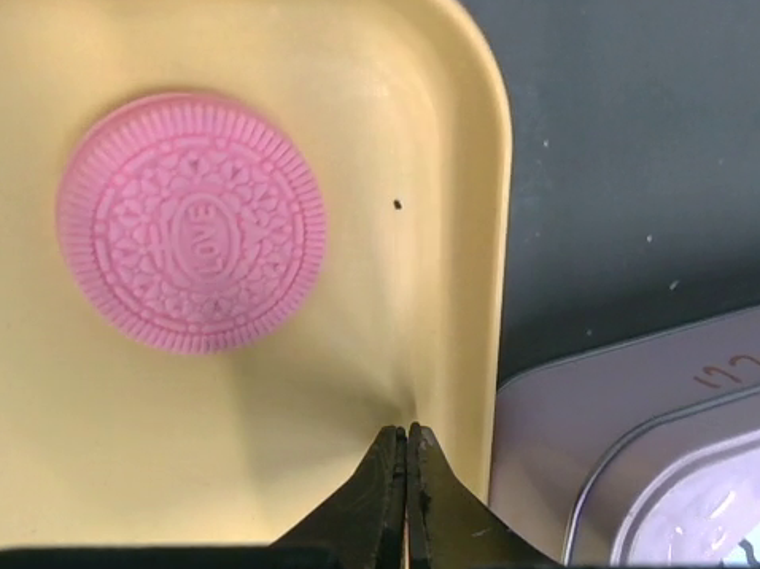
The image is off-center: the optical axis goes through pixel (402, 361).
Along the camera axes (x right, y down, z forward), how far is the pink cookie from the camera in each direction? Give signed values in centimetres. [-3.5, -2.4, 10.2]
